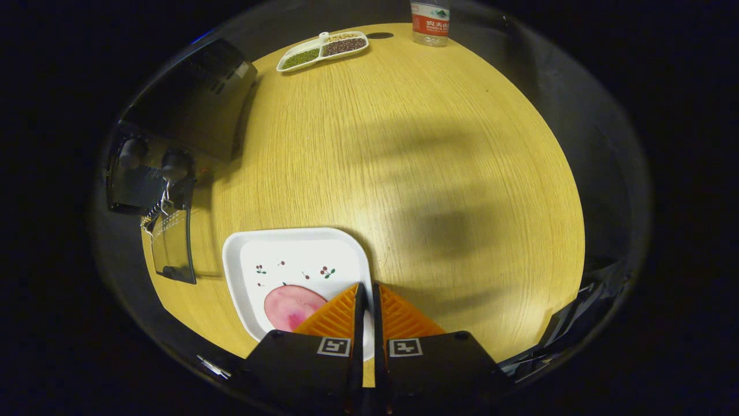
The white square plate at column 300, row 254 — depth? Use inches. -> Around 5.8 in.
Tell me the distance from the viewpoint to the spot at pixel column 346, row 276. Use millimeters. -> About 140 mm from the camera.
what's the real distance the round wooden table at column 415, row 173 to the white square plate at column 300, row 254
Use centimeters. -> My estimate is 12.4 cm.
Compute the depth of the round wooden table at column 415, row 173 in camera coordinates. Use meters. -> 0.144 m.
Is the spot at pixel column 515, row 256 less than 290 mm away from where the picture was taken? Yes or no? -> Yes.
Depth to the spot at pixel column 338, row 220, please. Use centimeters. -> 14.8 cm.
